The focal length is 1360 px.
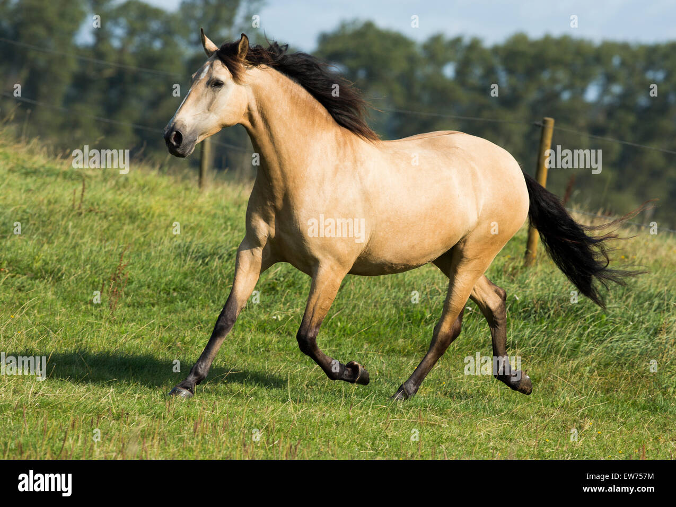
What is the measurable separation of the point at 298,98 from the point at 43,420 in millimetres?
3092

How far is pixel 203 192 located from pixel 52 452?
14.3m

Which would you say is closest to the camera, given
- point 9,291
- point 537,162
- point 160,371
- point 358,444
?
point 358,444

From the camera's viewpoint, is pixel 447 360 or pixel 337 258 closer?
pixel 337 258

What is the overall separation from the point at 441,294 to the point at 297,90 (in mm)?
5926

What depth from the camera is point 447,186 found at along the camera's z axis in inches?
417

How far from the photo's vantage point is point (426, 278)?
16.0m

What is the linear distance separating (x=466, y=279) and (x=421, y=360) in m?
1.00

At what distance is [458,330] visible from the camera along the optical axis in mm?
11814

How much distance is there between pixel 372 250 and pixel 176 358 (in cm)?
253

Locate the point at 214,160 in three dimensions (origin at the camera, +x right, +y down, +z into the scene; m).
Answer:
(-7.22, -5.41, 79.49)

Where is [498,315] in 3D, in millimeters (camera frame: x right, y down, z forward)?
(1434, 556, 12135)

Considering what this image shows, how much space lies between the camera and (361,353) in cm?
1313

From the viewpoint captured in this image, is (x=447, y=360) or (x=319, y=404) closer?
(x=319, y=404)

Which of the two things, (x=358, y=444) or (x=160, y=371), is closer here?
(x=358, y=444)

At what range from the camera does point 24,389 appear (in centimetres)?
885

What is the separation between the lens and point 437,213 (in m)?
10.4

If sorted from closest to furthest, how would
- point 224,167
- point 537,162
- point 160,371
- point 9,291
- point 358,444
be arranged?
point 358,444
point 160,371
point 9,291
point 537,162
point 224,167

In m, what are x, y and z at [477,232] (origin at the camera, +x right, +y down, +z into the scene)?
(1.15, -0.18, 11.25)

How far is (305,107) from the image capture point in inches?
380

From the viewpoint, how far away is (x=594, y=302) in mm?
13519

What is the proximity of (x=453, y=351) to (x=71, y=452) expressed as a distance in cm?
733

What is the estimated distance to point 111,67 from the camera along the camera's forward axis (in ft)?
257
